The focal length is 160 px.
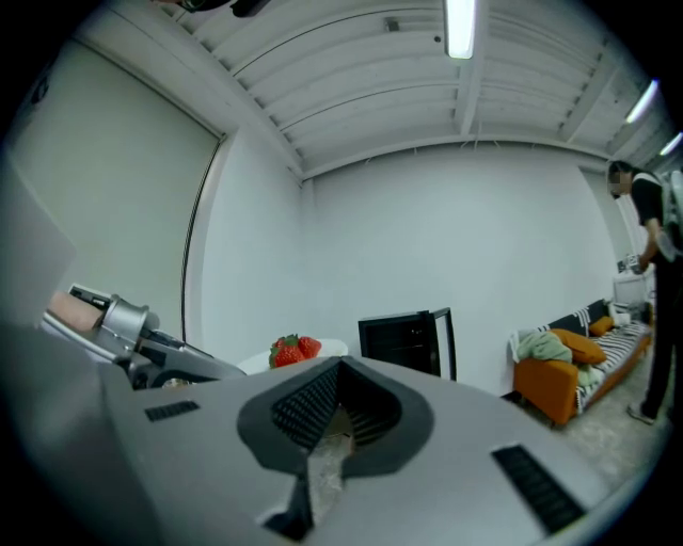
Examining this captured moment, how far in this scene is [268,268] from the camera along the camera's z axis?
1.138 metres

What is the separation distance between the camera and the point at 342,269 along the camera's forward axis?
60.58 inches

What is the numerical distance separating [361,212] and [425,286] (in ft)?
3.092

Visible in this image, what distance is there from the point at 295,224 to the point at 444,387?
170.0 centimetres

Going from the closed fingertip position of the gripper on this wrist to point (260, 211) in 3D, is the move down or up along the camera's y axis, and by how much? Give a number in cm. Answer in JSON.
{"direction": "up", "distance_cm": 55.0}

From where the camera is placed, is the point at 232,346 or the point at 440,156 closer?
the point at 232,346

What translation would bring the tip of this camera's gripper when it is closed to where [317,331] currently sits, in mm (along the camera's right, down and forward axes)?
(-236, 489, 1402)

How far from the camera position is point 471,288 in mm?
1162

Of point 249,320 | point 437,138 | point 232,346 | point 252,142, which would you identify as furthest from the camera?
point 437,138

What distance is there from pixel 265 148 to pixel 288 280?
50.24 inches

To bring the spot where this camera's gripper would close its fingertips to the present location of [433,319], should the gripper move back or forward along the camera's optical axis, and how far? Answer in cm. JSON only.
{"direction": "forward", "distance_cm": 62.7}

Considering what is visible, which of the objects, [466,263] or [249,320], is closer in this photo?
[249,320]

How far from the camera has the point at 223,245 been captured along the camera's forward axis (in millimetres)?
803

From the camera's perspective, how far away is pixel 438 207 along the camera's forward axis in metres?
1.347

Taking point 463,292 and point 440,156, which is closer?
point 463,292

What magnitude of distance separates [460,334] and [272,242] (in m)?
1.729

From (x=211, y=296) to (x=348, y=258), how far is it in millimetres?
1148

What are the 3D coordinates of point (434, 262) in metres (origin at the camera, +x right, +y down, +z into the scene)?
(0.805, -0.109, 1.293)

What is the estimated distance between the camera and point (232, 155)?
861 millimetres

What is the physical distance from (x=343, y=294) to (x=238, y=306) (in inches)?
35.35

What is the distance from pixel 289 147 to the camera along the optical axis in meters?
1.435

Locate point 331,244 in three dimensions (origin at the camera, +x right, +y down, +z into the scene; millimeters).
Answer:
(-113, -311, 1616)

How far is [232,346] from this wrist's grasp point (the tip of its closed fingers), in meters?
0.933

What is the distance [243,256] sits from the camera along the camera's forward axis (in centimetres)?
93.8

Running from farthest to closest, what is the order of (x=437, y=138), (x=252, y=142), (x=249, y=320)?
(x=437, y=138) > (x=252, y=142) > (x=249, y=320)

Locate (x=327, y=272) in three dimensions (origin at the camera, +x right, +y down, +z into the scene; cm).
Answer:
(-15.2, -2.8, 157.9)

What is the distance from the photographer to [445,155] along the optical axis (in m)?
1.384
